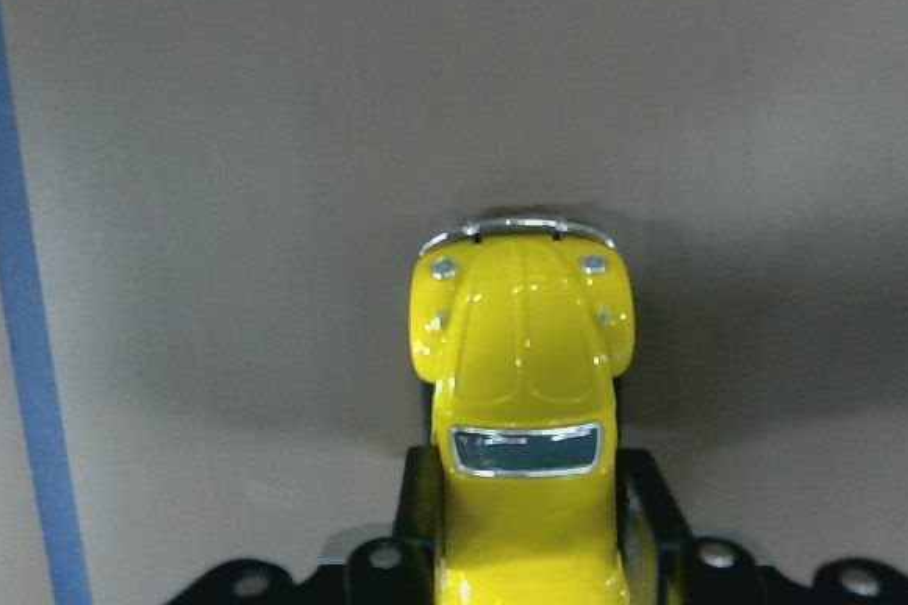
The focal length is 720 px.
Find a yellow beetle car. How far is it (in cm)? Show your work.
Location: (521, 315)
Edge pixels: (432, 411), (614, 411)
Size in the image = 614 - 432 = 182 px
Physical size ≈ 3.6 cm
Depth = focal length * physical size / size in the image = 720 * 3.6 / 182 = 14.2 cm
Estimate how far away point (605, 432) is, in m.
0.14
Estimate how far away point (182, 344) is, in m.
0.17
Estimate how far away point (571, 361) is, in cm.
14.3
